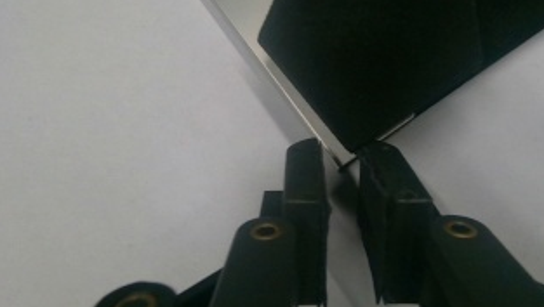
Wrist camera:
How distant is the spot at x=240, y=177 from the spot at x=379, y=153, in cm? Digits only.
4.8

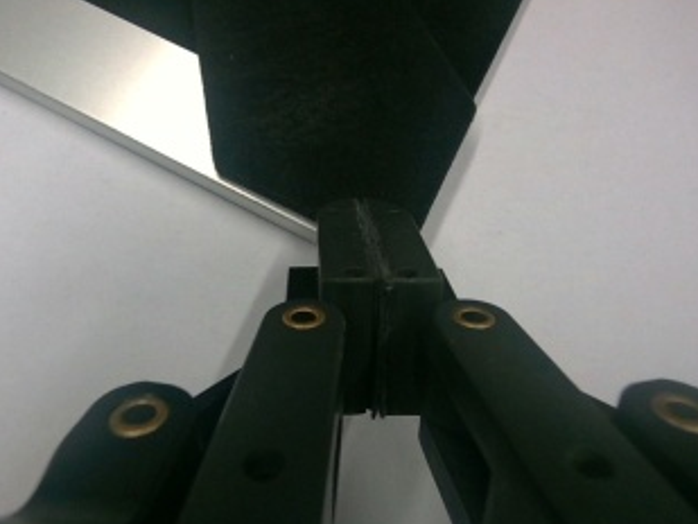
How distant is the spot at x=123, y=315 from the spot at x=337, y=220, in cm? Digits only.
4.9

